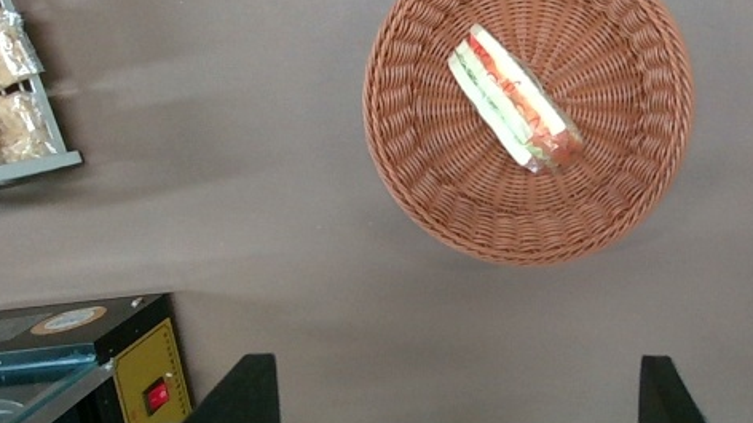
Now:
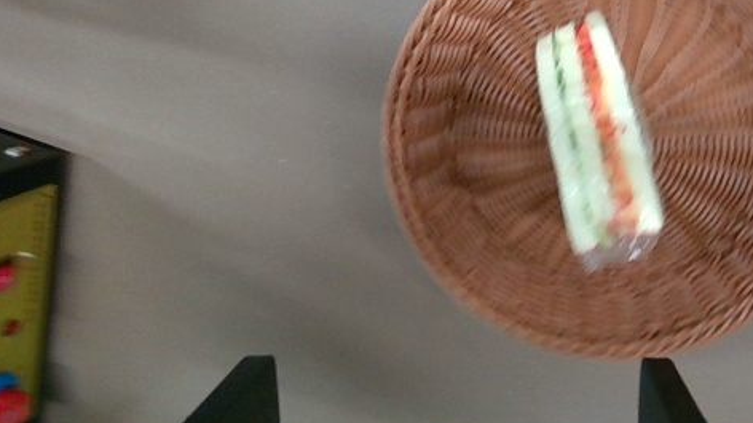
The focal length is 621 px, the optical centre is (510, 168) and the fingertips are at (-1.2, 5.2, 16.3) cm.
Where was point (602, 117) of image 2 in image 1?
[504, 82]
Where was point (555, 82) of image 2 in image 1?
[468, 77]
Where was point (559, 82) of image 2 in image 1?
[470, 76]
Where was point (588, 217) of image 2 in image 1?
[519, 141]
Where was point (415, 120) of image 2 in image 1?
[393, 148]
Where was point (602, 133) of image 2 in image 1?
[508, 91]
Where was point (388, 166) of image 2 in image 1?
[389, 185]
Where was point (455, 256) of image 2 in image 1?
[463, 229]
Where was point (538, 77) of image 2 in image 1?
[457, 81]
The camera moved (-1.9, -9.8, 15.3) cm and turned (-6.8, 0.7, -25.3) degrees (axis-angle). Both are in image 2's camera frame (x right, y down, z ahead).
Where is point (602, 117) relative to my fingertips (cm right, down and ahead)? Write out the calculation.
Same point in image 1: (504, 82)
Lens distortion: small
Without the rotation = (504, 82) rotated by (6.8, -0.7, 25.3) degrees = (551, 12)
Disparity in y = 12 − 117 = -105 px
Pixels from centre = 12 − 168 = -156 px
Depth = (focal length × move down − pixels from centre × move ahead) / disparity = (621 × (-9.8) − (-156) × 15.3) / (-105) = (-6085.8 − (-2386.8)) / (-105) = -3699 / (-105) = 35.2 cm
Right of the camera = (x − centre x) × depth / focal length = (602 − 510) × 35.2 / 621 = 5.2 cm
Down from the camera = (y − centre y) × depth / focal length = (117 − 168) × 35.2 / 621 = -2.9 cm
Offset = (right, down, depth) − fingertips = (5.2, -2.9, 35.2) − (-1.2, 5.2, 16.3) = (6.4, -8.1, 18.9) cm
Between the fingers? no
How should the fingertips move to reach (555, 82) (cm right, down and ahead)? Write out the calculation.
Same point in image 1: (468, 77)
Lens distortion: small
Without the rotation = (468, 77) rotated by (6.8, -0.7, 25.3) degrees = (520, -9)
Disparity in y = -9 − 82 = -91 px
Pixels from centre = -9 − 168 = -177 px
Depth = (focal length × move down − pixels from centre × move ahead) / disparity = (621 × (-9.8) − (-177) × 15.3) / (-91) = (-6085.8 − (-2708.1)) / (-91) = -3377.7 / (-91) = 37.1 cm
Right of the camera = (x − centre x) × depth / focal length = (555 − 510) × 37.1 / 621 = 2.7 cm
Down from the camera = (y − centre y) × depth / focal length = (82 − 168) × 37.1 / 621 = -5.1 cm
Offset = (right, down, depth) − fingertips = (2.7, -5.1, 37.1) − (-1.2, 5.2, 16.3) = (3.9, -10.3, 20.8) cm
Between the fingers? no
